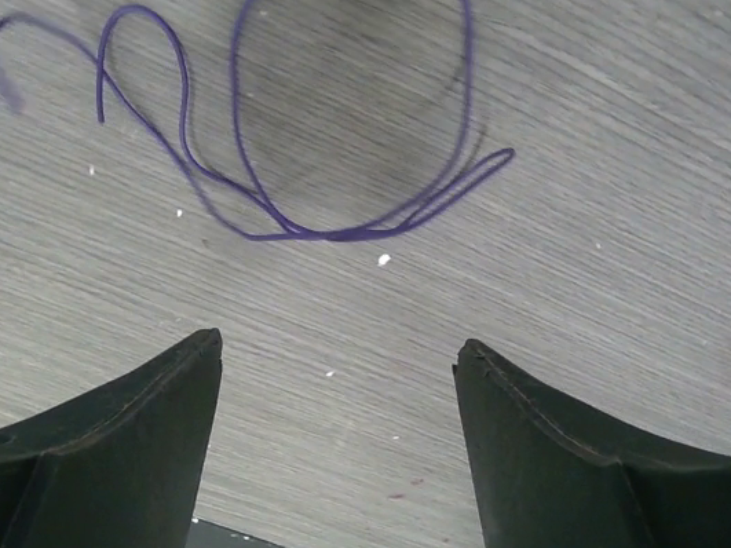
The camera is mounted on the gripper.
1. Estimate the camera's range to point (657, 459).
0.065 m
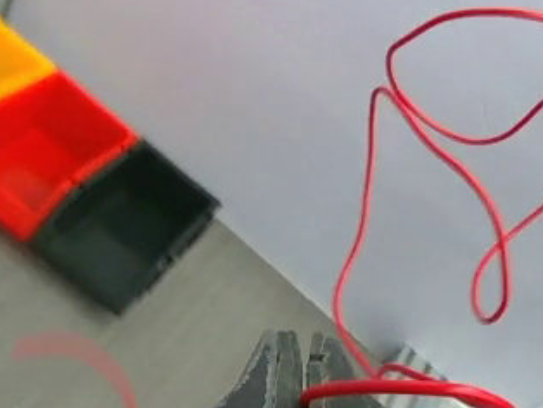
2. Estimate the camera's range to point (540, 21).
0.680 m
